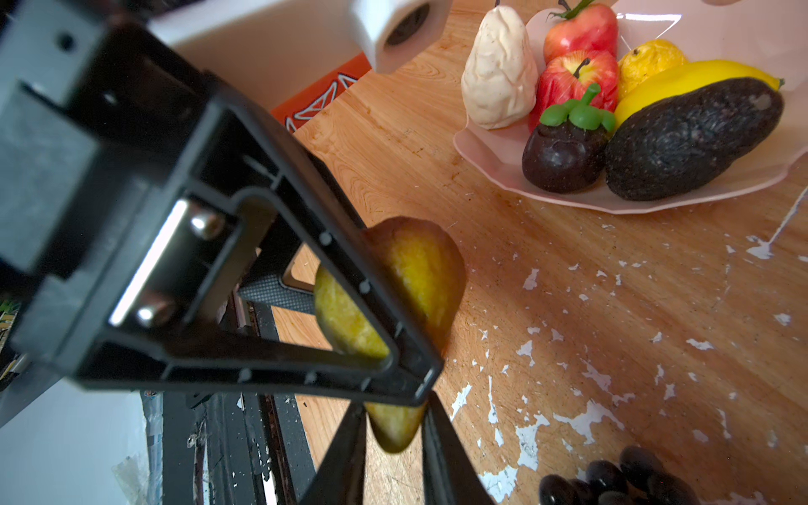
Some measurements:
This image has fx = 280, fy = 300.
Question: How big is the dark round fruit @ (641, 463) along its longest side?
Answer: 18 millimetres.

Question: Which is more close to camera, the wrinkled yellow fruit @ (657, 55) or the dark round fruit @ (641, 463)?
a) the dark round fruit
b) the wrinkled yellow fruit
Answer: a) the dark round fruit

Question: The red apple @ (579, 69) and the avocado @ (674, 146): which is further from the camera?
a) the avocado
b) the red apple
Answer: b) the red apple

